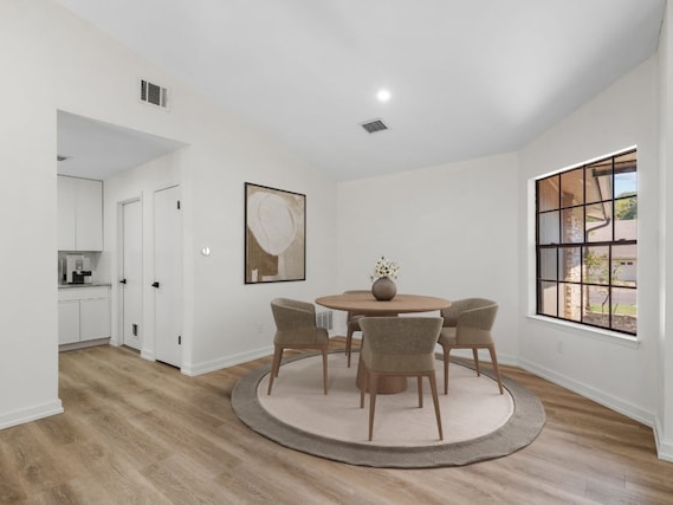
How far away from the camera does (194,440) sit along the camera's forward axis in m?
2.47

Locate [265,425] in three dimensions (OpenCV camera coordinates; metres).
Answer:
(-0.51, 1.24, 2.63)

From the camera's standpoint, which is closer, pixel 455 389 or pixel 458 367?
pixel 455 389

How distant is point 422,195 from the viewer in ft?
15.7

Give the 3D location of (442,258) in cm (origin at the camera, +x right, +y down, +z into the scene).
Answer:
(136, 8, 462)

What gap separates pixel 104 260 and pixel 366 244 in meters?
3.79

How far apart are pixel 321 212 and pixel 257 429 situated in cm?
344

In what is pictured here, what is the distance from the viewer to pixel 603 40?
2.46 meters

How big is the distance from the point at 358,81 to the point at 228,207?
6.44 feet

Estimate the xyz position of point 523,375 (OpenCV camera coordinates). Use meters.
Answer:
(1.93, 1.27, 3.70)

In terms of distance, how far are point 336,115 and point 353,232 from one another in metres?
2.01

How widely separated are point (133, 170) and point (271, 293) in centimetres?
241

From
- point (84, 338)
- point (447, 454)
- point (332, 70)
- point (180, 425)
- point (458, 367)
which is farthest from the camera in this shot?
point (84, 338)

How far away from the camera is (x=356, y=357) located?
4.39 m

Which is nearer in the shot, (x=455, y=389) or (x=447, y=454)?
(x=447, y=454)

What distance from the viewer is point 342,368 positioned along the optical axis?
3.94 m

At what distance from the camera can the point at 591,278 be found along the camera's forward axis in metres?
3.35

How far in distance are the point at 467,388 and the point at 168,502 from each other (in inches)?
98.8

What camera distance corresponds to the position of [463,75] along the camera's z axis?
3046mm

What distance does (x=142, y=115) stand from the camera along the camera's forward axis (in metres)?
3.43

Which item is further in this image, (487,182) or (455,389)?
(487,182)

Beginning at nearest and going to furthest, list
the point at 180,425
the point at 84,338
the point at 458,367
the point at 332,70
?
the point at 180,425 → the point at 332,70 → the point at 458,367 → the point at 84,338

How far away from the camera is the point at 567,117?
11.2 feet
